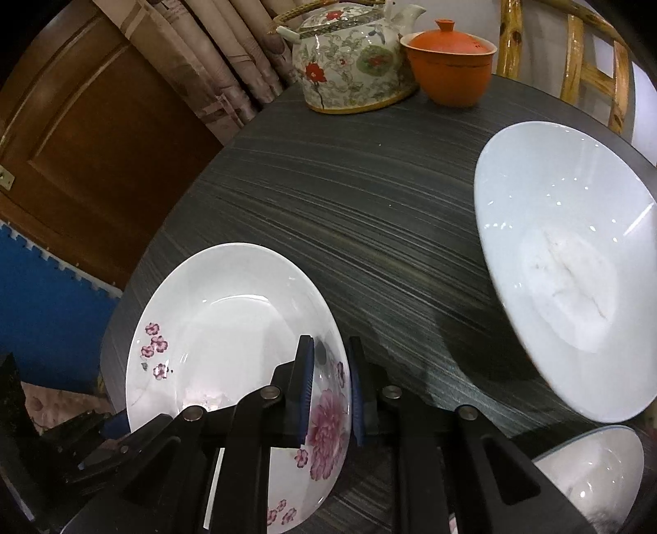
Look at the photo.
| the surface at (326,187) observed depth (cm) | 20 |
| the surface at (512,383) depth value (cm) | 11 |
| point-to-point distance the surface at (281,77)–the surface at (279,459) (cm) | 81 |
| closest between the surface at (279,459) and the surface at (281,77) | surface at (279,459) |
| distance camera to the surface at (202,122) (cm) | 58 |
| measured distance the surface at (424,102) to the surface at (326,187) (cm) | 15 |
